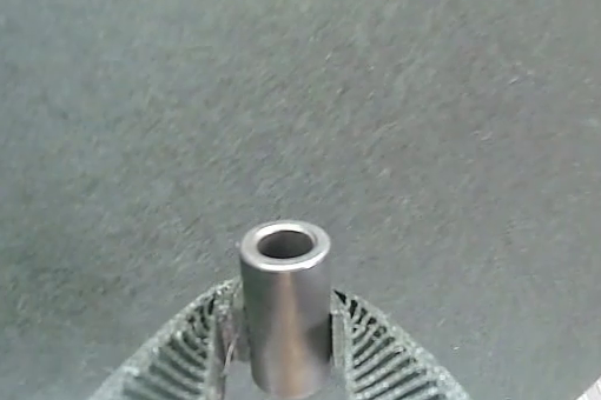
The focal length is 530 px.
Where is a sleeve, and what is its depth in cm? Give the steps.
Location: (283, 322)
Endpoints: (284, 220), (288, 398)
Size in pixels = √((288 - 284)² + (398 - 220)²) = 178 px
Actual size ≈ 4.0 cm
Depth = focal length · actual size / size in pixels = 530 · 4.0 / 178 = 11.9 cm
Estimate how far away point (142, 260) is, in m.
0.168
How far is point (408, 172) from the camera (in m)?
0.229
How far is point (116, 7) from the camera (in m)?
0.177
